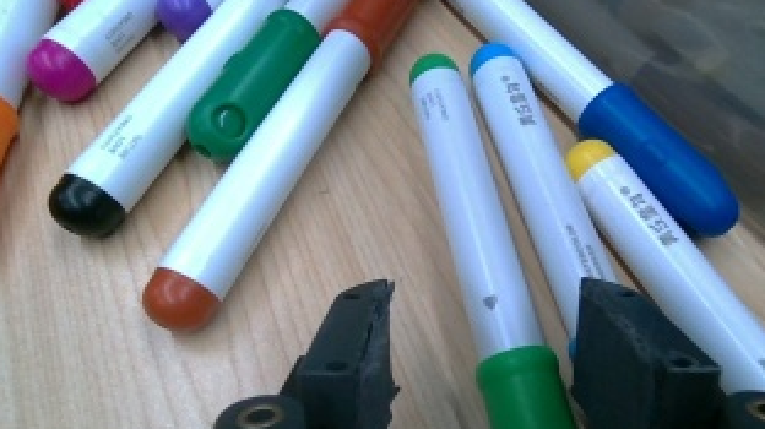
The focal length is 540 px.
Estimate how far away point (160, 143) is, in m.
0.130
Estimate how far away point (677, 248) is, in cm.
12.1
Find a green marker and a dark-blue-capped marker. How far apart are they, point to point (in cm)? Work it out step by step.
Green marker: at (236, 101), depth: about 13.1 cm
Dark-blue-capped marker: at (616, 118), depth: about 13.8 cm
Difference across the image: about 9.6 cm
Depth difference = 13.8 - 13.1 = 0.7 cm
Total distance = sqrt(difference across the image^2 + depth difference^2) = sqrt(9.6^2 + 0.7^2) = 9.6 cm
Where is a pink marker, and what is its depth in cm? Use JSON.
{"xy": [89, 42], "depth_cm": 14.1}
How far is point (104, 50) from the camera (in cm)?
14.4
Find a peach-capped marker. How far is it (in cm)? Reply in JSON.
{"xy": [214, 243], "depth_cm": 11.5}
